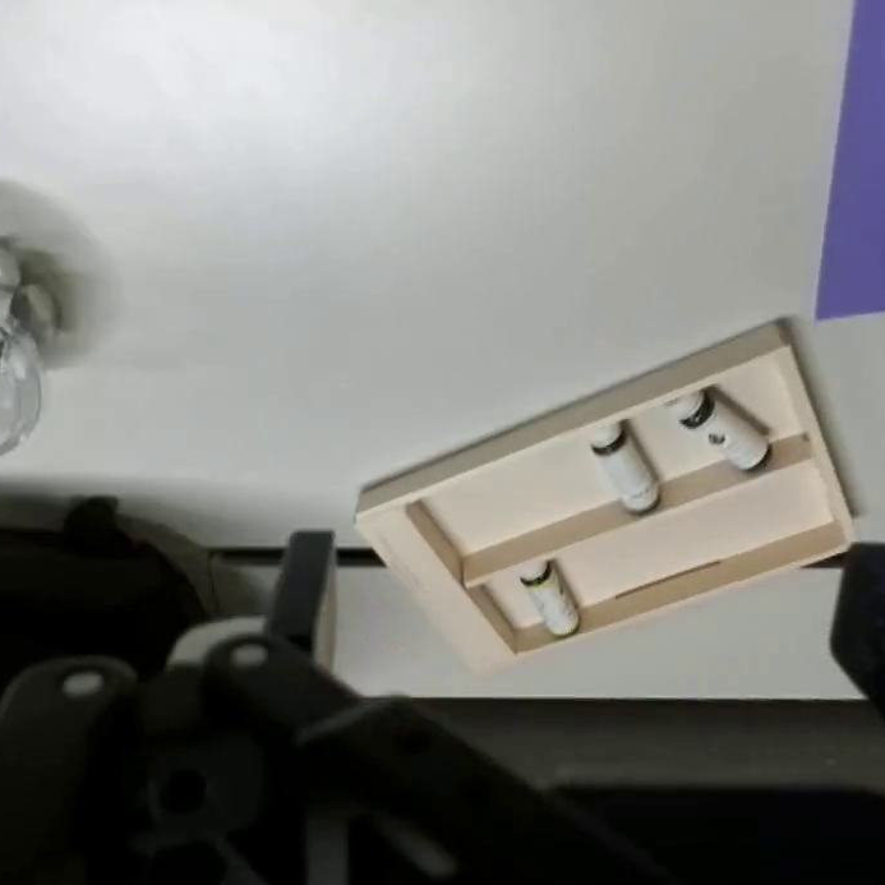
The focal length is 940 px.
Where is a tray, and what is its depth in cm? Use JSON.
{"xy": [507, 503], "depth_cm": 63.3}
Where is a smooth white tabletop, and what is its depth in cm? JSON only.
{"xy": [360, 257], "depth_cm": 51.9}
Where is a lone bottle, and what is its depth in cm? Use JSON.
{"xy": [551, 598], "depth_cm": 66.2}
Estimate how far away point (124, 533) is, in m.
0.644
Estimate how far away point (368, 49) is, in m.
0.450
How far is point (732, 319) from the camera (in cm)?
54.5
